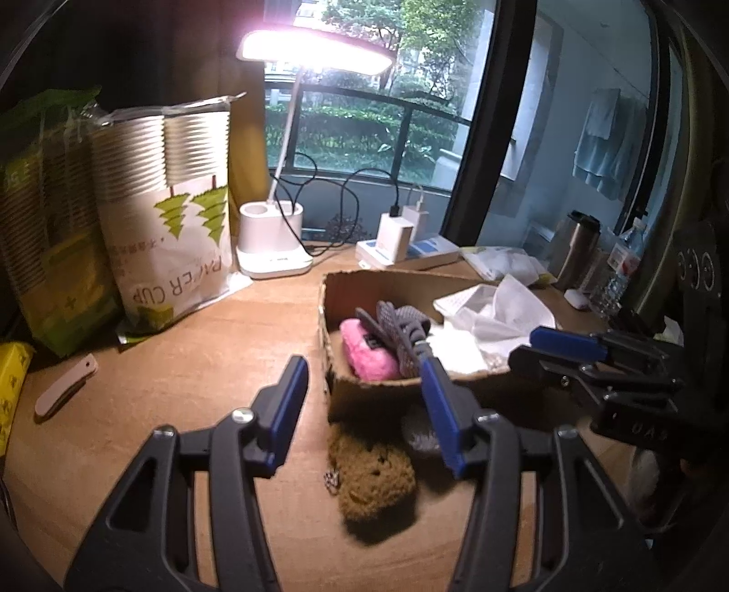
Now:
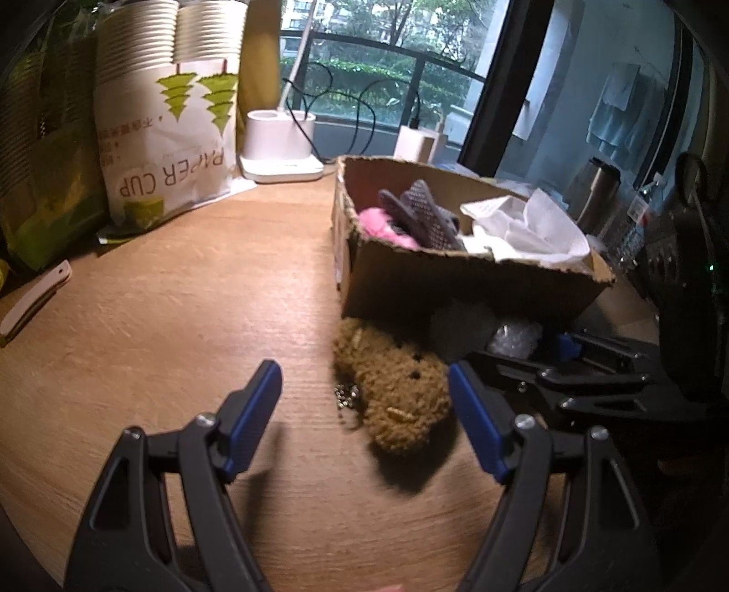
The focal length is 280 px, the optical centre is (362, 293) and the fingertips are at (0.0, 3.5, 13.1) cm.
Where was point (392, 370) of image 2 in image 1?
[359, 467]
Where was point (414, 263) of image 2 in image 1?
[378, 391]
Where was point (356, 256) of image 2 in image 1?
[333, 387]
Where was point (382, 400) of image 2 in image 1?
[348, 485]
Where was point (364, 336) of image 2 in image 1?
[346, 440]
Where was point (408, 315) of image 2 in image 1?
[383, 418]
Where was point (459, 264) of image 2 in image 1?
[415, 389]
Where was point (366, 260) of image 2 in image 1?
[340, 390]
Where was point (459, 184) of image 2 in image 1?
[431, 282]
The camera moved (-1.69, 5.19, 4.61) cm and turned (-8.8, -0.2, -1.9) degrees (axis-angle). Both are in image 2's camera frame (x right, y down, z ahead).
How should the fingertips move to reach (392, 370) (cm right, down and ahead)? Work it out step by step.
In image 1: (359, 467)
Lens distortion: too large to triangulate
Depth by eye ~ 12.8 cm
Right of the camera = (x - centre x) * depth / focal length = (392 - 362) * 12.8 / 280 = 1.4 cm
Down from the camera = (y - centre y) * depth / focal length = (370 - 293) * 12.8 / 280 = 3.5 cm
From the fingertips = (right, down, depth) - fingertips = (1.4, 3.5, 12.8) - (0.0, 3.5, 13.1) = (1.4, 0.0, -0.3) cm
Between the fingers? yes
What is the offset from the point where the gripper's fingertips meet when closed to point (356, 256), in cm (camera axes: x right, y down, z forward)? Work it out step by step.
In image 1: (333, 387)
Lens distortion: small
Without the rotation = (333, 387) rotated by (8.8, 0.2, 1.9) degrees = (333, 340)
Parallax in y = 340 - 256 = 84 px
Pixels from centre = 340 - 293 = 47 px
Depth = (focal length * move down - pixels from centre * move ahead) / parallax = (280 * 5.19 - 47 * 4.61) / 84 = (1453.2 - 216.67) / 84 = 1236.53 / 84 = 14.7 cm
Right of the camera = (x - centre x) * depth / focal length = (356 - 362) * 14.7 / 280 = -0.3 cm
Down from the camera = (y - centre y) * depth / focal length = (256 - 293) * 14.7 / 280 = -1.9 cm
From the fingertips = (right, down, depth) - fingertips = (-0.3, -1.9, 14.7) - (0.0, 3.5, 13.1) = (-0.3, -5.4, 1.6) cm
Between the fingers? no
